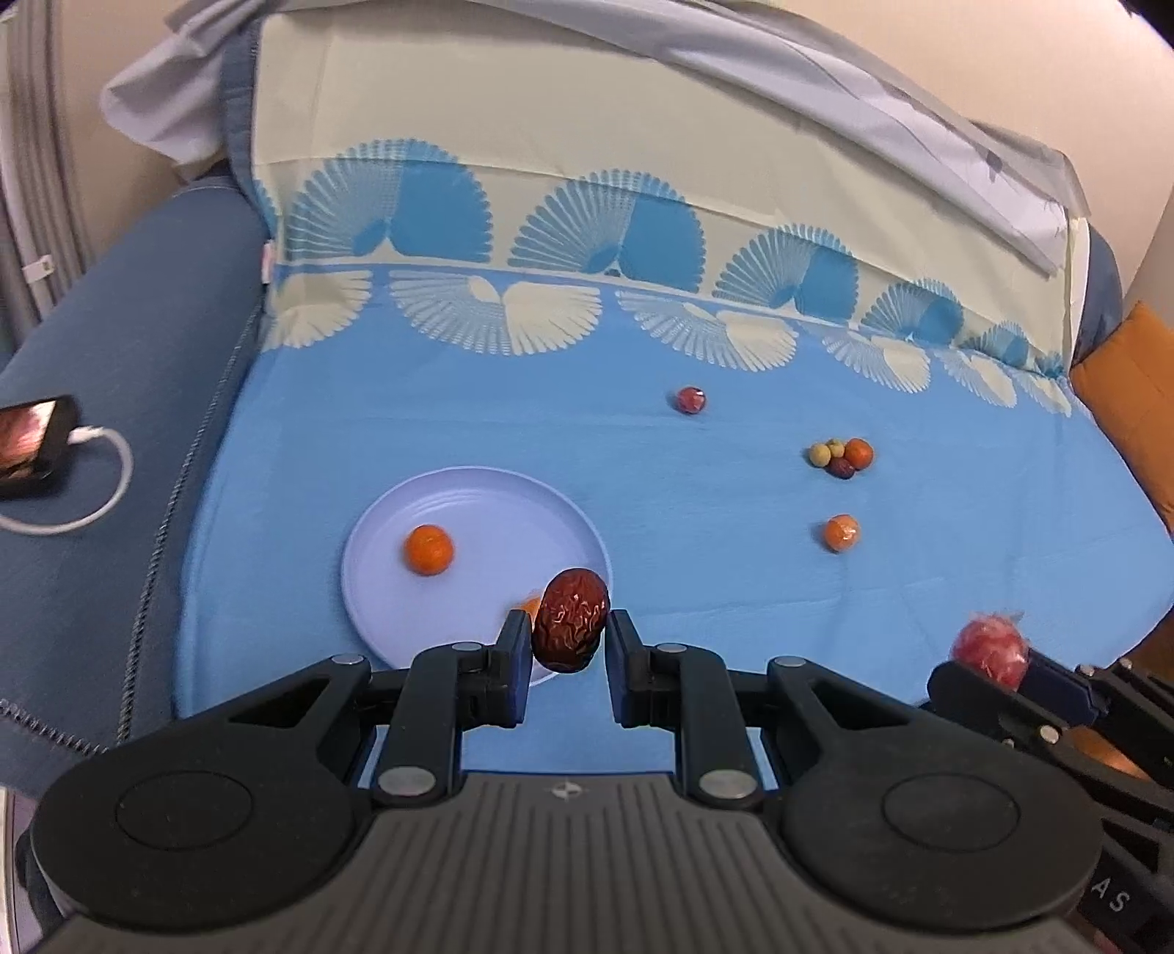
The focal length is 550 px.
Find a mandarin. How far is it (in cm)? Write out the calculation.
Location: (430, 549)
Endpoints: (402, 550), (454, 550)
Size in the image = 454 - 402 = 52 px
Physical size ≈ 4.0 cm
Depth = focal length * physical size / size in the image = 550 * 4.0 / 52 = 42.3 cm
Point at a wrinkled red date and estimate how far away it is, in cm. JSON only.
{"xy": [571, 621], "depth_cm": 14.7}
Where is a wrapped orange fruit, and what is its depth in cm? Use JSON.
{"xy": [841, 533], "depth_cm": 48.2}
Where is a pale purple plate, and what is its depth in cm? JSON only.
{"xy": [382, 580], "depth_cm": 38.7}
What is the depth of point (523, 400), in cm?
56.4
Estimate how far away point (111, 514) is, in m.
0.259
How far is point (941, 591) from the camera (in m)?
0.481
